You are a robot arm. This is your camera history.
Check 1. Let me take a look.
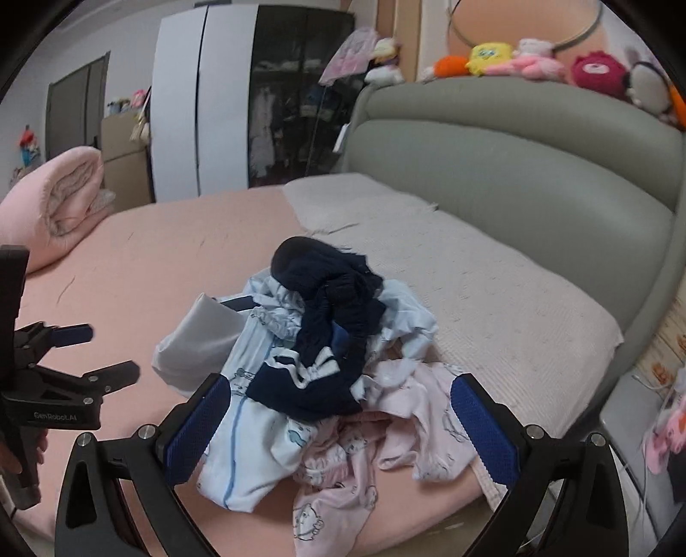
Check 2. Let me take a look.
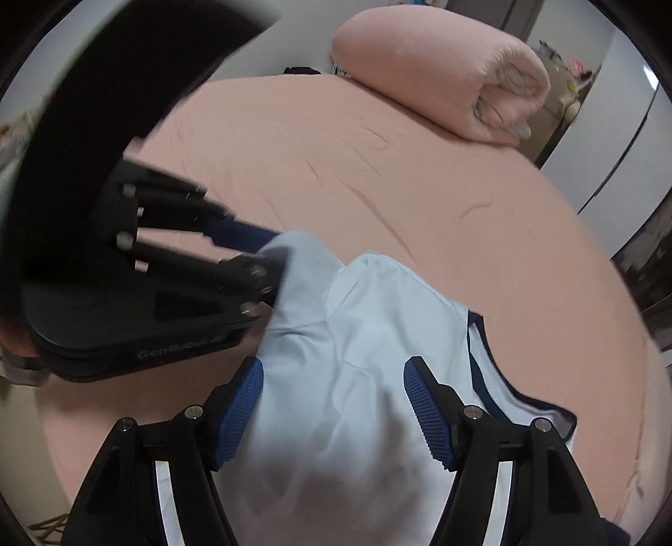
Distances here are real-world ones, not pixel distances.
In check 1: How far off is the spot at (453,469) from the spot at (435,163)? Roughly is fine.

I'd say 82 cm.

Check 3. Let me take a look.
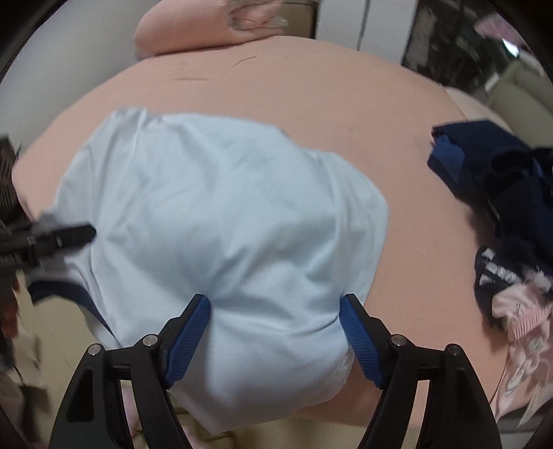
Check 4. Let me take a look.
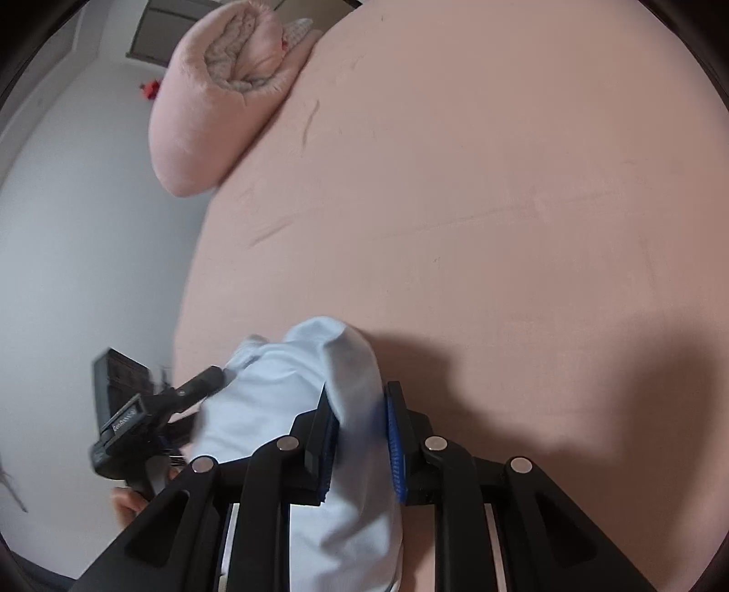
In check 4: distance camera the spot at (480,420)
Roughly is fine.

Close to 11 cm.

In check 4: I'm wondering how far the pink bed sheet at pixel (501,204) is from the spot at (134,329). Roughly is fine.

Looks like 156 cm.

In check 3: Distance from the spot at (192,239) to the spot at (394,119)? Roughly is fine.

Estimated: 39 cm.

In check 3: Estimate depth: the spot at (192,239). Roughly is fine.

Looks like 12 cm.

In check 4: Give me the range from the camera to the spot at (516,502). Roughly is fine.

Looks like 5 cm.

